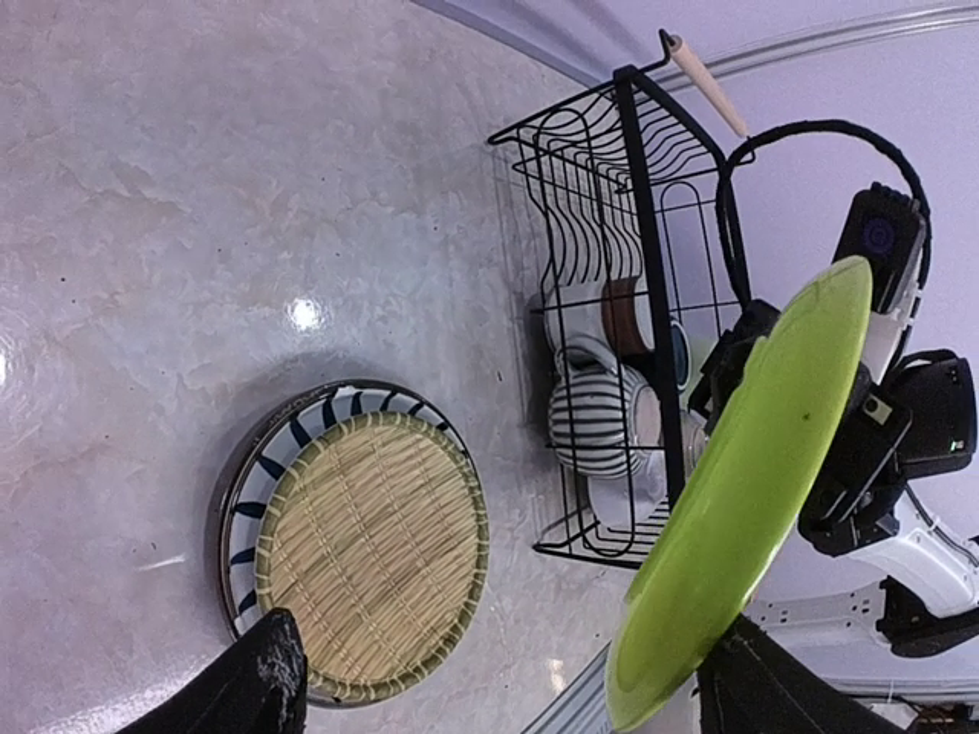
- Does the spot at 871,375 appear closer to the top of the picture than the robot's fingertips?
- Yes.
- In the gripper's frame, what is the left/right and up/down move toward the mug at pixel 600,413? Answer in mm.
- Aligning the claw with the mug at pixel 600,413 in the gripper's frame takes 88 millimetres to the right and 133 millimetres down.
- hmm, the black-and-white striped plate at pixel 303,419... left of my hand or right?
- I'm going with left.
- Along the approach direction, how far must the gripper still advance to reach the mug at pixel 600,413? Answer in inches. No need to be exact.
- It's 12 inches.
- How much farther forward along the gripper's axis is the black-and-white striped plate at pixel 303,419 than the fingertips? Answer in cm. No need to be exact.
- 18 centimetres or so.
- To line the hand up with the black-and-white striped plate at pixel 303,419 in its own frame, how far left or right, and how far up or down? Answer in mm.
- It's 102 millimetres to the left and 61 millimetres down in the gripper's frame.
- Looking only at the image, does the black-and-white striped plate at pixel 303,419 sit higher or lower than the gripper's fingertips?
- The black-and-white striped plate at pixel 303,419 is higher in the image.
